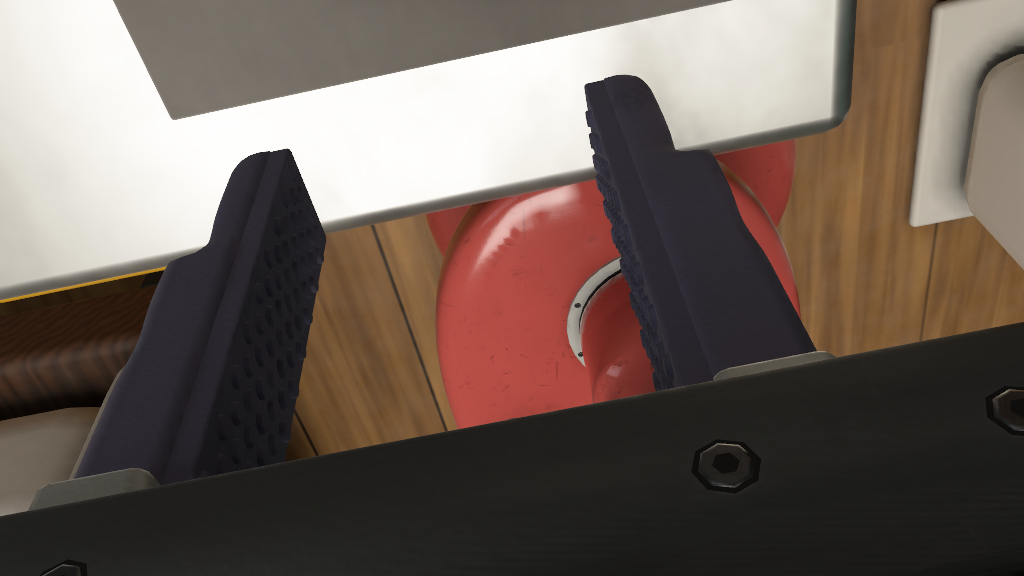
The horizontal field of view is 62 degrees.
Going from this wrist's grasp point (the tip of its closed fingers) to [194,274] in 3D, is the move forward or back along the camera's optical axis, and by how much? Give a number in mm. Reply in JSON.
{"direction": "back", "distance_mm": 33}

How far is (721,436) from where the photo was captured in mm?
62

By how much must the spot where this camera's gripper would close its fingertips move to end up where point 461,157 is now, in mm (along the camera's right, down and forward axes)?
(-8, -29, 178)

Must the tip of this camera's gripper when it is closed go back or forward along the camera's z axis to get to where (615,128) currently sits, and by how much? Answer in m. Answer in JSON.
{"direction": "back", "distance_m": 0.022}

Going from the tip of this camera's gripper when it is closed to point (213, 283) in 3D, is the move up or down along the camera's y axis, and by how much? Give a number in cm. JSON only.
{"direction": "down", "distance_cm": 2.1}

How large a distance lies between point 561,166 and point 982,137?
100.7 cm

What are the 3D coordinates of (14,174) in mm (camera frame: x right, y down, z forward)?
(-188, -43, 320)

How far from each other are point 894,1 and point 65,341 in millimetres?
1177

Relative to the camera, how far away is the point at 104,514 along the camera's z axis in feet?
0.225

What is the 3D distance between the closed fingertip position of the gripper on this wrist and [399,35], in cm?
15.2

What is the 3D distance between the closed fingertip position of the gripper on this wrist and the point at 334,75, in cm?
16.0

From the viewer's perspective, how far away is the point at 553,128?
0.323 metres

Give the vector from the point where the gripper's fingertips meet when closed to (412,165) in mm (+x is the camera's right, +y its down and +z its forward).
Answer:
(-27, -26, 178)

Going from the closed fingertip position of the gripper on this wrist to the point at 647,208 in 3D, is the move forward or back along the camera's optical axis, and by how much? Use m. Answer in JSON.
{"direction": "back", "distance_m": 0.041}

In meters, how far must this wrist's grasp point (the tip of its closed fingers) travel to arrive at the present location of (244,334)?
0.055

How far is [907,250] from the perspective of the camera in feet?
4.383

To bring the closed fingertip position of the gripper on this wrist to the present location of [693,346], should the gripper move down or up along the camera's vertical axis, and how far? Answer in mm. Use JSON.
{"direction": "down", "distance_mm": 28}

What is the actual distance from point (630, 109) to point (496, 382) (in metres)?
0.699

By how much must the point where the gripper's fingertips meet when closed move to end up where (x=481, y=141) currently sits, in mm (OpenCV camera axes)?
(0, -34, 174)

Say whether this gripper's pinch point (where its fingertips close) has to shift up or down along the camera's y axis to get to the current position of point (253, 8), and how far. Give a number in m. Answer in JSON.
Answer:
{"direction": "up", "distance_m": 0.069}
